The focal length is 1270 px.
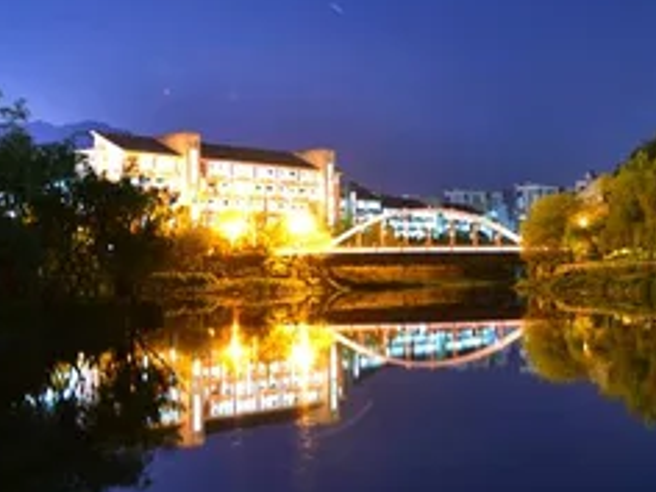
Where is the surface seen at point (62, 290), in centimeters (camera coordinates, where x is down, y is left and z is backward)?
(172, 1024, -4844)

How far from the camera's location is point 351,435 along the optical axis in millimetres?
19200

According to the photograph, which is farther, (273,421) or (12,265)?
(12,265)

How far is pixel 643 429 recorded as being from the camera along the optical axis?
1912 cm

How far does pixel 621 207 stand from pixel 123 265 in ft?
109

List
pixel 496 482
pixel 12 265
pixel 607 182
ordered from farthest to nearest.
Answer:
1. pixel 607 182
2. pixel 12 265
3. pixel 496 482

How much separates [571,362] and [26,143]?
79.5 ft

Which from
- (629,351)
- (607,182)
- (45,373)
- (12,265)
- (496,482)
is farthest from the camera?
(607,182)

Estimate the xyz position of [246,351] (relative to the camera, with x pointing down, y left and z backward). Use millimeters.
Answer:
(3078, 2407, -37036)

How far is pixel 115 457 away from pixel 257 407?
250 inches

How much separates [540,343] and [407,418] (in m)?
18.9

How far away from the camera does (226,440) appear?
728 inches

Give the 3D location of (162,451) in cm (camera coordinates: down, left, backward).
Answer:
(282, 227, -1734)

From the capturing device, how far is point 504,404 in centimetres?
2294

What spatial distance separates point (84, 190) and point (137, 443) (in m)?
32.8

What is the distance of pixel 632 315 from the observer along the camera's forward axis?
175 ft

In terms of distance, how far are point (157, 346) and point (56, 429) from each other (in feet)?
64.3

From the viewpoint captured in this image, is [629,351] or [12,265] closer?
[629,351]

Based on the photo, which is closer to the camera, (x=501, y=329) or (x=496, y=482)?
(x=496, y=482)

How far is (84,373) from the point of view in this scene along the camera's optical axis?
28810 millimetres

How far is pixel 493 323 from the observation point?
5441cm

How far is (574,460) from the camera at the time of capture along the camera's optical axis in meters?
16.3

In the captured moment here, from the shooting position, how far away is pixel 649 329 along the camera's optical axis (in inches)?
1702
